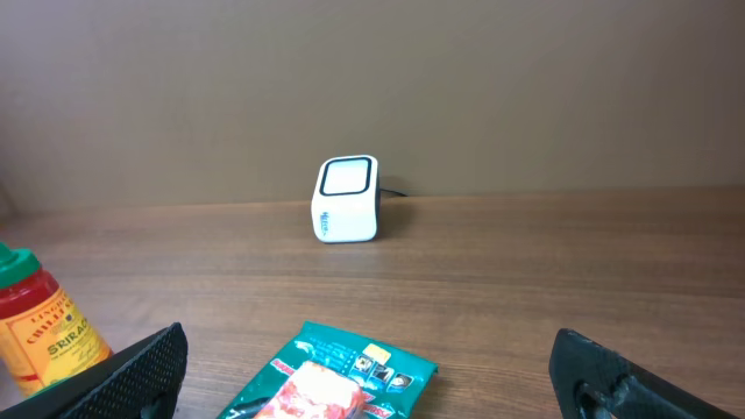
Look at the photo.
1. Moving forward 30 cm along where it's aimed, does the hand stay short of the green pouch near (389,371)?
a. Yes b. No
b
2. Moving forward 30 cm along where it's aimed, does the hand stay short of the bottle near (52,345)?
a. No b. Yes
a
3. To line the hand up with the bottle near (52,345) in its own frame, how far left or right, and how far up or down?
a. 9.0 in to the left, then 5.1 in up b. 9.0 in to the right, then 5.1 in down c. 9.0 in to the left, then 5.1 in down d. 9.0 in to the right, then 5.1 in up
c
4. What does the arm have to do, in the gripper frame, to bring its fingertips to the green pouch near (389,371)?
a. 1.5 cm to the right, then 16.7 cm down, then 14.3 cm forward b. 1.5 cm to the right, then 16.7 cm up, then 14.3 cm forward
a
